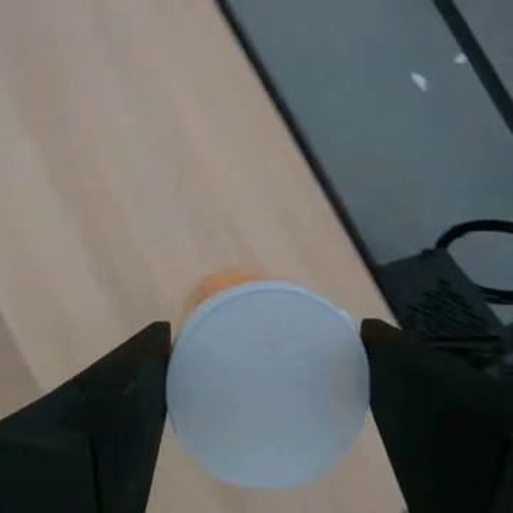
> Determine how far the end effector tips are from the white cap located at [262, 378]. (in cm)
1.3 centimetres
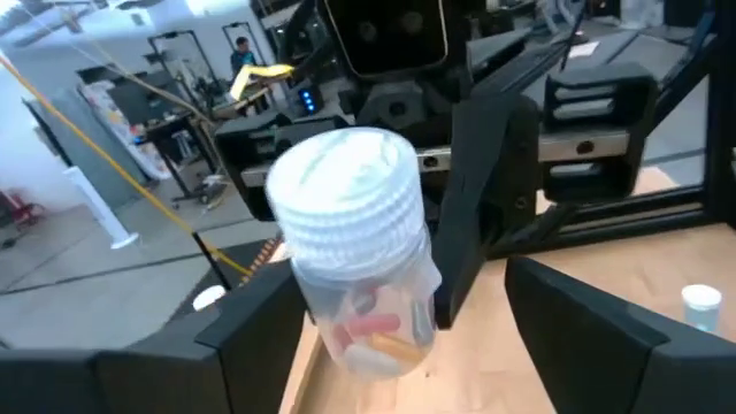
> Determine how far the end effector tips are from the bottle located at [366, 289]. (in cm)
3.4 centimetres
